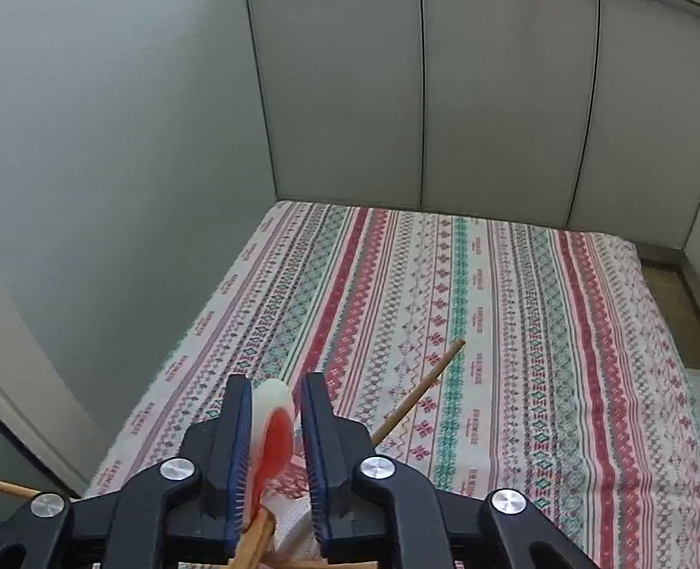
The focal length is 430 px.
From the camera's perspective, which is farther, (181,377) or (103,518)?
(181,377)

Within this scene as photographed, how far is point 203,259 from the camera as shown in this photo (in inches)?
33.09

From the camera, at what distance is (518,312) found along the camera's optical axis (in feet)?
1.624

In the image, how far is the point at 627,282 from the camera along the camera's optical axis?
20.48 inches

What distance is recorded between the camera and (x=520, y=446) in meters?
0.362

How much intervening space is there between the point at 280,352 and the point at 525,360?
270mm

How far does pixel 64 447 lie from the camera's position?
0.351 metres

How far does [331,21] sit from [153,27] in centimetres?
43.3

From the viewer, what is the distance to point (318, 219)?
25.51 inches

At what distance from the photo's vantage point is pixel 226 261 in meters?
0.951

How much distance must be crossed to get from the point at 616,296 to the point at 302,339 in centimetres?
42.2

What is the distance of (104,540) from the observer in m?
0.057

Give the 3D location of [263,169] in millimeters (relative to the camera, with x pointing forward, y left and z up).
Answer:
(1080, 221, 303)

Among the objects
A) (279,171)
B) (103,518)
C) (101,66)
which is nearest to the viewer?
(103,518)

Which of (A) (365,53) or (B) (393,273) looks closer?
(B) (393,273)

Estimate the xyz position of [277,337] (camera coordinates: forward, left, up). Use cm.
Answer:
(47.3, 8.0, -5.9)

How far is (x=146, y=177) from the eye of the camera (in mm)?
622

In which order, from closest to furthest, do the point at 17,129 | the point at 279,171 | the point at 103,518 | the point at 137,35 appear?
the point at 103,518 < the point at 17,129 < the point at 137,35 < the point at 279,171

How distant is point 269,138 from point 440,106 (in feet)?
1.486

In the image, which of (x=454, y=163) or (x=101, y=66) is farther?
(x=454, y=163)

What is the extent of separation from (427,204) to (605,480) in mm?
876

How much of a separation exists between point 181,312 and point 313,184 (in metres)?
0.535

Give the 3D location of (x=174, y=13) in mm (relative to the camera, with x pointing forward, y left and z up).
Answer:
(593, 288, 478)
